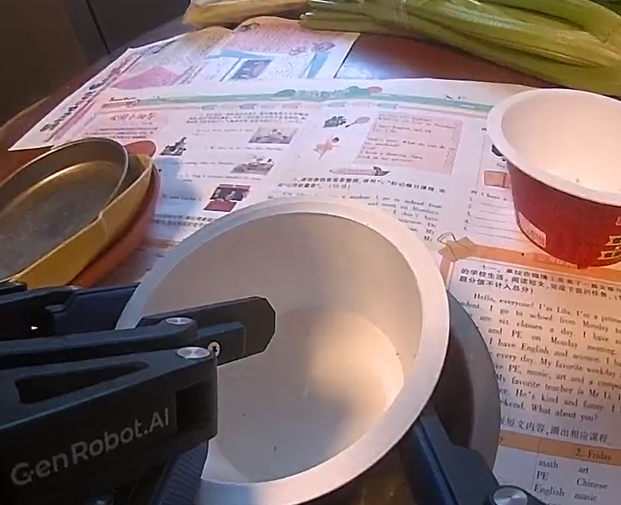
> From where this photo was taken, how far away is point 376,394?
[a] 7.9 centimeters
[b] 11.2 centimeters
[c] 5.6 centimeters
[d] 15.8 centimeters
[d]
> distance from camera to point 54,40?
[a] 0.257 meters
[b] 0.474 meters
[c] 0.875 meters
[c]
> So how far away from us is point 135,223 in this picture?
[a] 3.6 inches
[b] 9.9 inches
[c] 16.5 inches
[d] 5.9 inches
[b]
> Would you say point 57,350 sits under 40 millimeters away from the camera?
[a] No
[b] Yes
[a]
